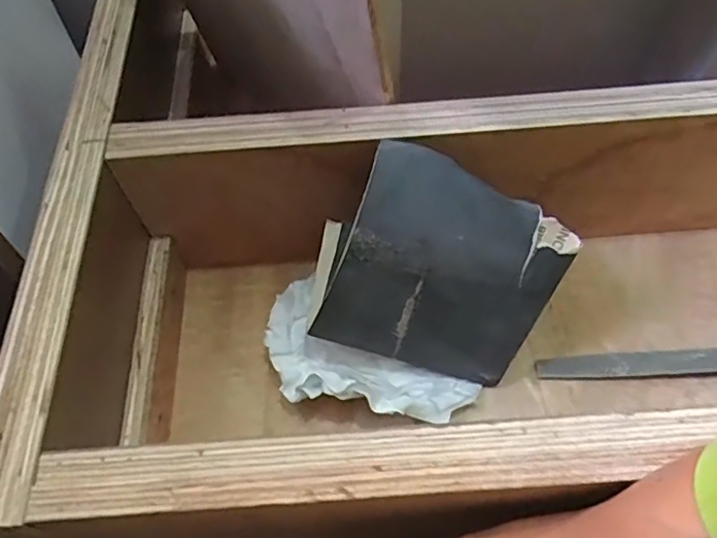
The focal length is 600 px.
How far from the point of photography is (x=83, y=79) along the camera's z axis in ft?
1.537

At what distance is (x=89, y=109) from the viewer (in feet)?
1.477

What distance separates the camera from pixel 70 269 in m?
0.380

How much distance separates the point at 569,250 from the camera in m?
0.415

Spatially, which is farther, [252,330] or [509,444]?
[252,330]

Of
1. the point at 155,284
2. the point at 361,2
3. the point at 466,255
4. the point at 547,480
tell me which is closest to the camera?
the point at 547,480

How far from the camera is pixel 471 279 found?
415 millimetres

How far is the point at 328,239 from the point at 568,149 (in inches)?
7.81

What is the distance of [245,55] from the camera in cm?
57.5

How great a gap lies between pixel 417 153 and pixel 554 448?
20.1 centimetres

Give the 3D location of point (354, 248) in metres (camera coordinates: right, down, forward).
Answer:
(-0.002, -0.014, 0.402)

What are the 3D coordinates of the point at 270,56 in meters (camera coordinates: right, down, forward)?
(-0.079, -0.190, 0.531)

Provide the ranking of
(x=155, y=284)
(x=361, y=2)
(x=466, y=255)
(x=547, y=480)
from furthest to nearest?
(x=155, y=284) > (x=466, y=255) > (x=361, y=2) > (x=547, y=480)

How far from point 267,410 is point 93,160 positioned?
0.764 ft

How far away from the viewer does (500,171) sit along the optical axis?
18.44 inches

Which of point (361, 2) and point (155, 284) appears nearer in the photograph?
point (361, 2)

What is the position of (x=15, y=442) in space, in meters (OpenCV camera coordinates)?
(-0.186, 0.094, 0.323)

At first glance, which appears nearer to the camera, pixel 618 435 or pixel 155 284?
pixel 618 435

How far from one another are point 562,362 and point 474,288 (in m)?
0.125

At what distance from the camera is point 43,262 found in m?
0.383

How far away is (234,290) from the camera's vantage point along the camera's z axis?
541 mm

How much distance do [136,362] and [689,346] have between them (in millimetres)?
448

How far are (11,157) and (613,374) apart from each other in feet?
1.707
